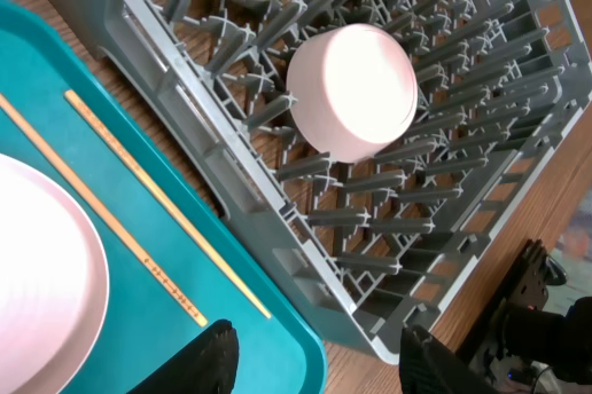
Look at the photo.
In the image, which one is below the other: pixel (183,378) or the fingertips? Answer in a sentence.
Pixel (183,378) appears below the fingertips in the image.

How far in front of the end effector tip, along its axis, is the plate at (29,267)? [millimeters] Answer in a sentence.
The forward offset of the plate at (29,267) from the gripper's fingertips along the tool axis is 133 millimeters.

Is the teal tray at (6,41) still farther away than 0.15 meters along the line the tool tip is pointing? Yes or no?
yes

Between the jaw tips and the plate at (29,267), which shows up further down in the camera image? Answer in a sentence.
In the camera image, the jaw tips appear further down.

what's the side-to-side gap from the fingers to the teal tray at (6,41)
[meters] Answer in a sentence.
Centering the tool tip on the teal tray at (6,41) calls for a sideways translation of 0.211 meters left.

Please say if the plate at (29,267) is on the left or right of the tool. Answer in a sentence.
For alignment with the plate at (29,267), the direction of travel is left.

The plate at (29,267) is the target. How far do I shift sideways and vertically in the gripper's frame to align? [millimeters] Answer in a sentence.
The in-plane displacement from the gripper axis to the plate at (29,267) amounts to 195 millimeters left and 73 millimeters down.

